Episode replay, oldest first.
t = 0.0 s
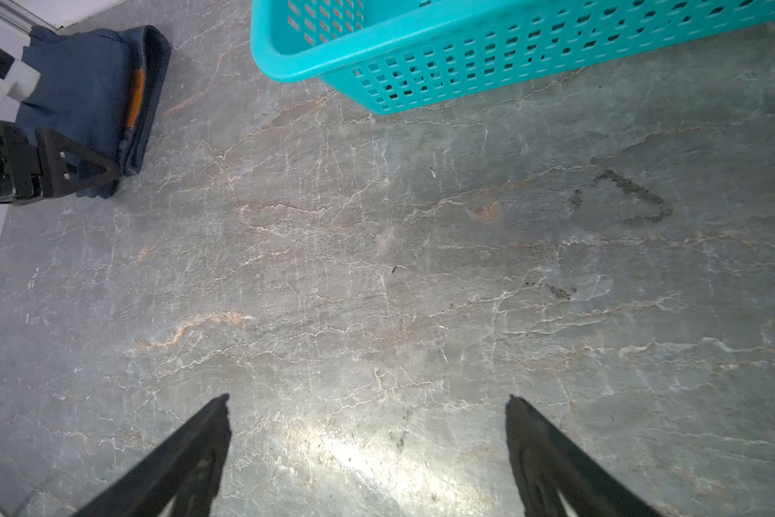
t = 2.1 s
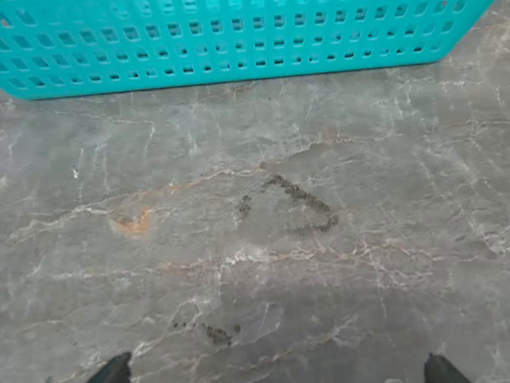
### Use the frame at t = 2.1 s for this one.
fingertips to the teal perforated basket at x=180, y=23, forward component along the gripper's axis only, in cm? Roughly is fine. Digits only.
12

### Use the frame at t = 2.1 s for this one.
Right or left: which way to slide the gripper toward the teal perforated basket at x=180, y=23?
left

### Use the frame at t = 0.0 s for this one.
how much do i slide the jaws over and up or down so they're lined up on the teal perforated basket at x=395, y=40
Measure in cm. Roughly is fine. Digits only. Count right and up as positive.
(+2, +11)

